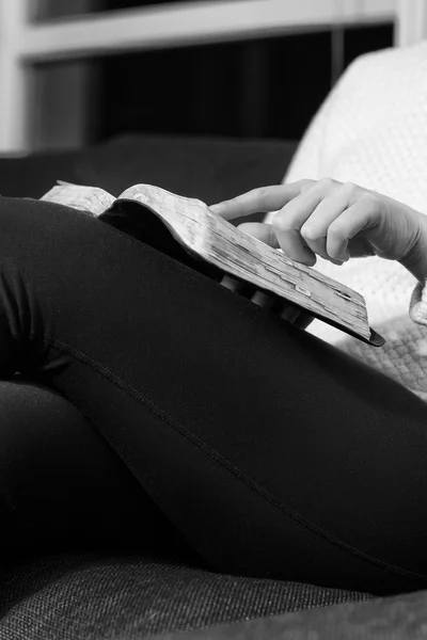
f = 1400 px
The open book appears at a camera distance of 96.7 cm.
